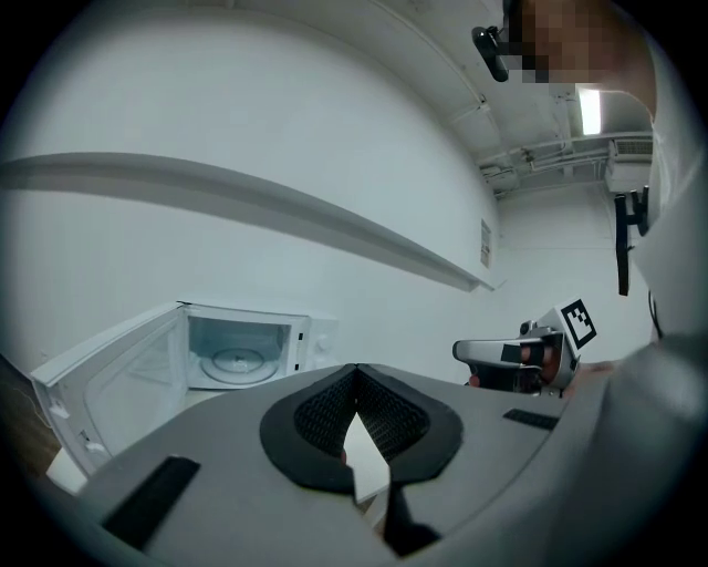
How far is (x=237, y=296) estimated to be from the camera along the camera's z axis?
2.165 feet

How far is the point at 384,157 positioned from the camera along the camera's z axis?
2.783 feet

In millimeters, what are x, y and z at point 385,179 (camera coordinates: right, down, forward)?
(175, -597, 859)

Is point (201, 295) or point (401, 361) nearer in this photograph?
point (201, 295)

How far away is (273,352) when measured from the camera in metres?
0.612

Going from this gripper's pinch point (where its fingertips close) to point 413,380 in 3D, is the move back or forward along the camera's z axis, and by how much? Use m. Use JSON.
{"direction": "back", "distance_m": 0.028}

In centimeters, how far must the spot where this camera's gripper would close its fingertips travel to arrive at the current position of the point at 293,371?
47.7

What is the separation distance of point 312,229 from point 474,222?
173.3 cm

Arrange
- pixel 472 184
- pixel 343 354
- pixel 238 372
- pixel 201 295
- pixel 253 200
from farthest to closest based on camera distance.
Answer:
1. pixel 472 184
2. pixel 343 354
3. pixel 253 200
4. pixel 201 295
5. pixel 238 372

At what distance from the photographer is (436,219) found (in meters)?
1.136

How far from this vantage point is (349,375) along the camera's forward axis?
0.311 ft

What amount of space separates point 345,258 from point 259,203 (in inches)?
20.78

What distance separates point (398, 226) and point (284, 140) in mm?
732

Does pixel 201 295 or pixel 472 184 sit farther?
pixel 472 184

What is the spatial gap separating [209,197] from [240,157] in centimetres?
24.5

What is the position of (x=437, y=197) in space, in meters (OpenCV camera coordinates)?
(0.644, -0.674, 1.141)

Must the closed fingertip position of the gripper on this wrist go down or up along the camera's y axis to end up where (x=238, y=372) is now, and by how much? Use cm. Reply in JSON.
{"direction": "down", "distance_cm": 22.6}

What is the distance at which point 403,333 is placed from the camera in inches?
47.68

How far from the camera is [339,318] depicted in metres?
0.927

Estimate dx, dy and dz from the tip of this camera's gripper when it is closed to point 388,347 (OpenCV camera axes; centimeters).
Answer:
(23.5, 40.1, 103.3)

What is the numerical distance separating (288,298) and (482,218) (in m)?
2.317

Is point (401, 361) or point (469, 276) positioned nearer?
point (401, 361)

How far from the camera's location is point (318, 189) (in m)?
0.668

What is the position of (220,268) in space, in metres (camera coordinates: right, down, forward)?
(-0.591, -0.068, 0.619)

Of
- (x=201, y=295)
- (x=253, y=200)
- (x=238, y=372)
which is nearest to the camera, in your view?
(x=238, y=372)

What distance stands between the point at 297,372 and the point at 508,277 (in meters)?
2.871

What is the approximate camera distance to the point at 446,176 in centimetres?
122.1
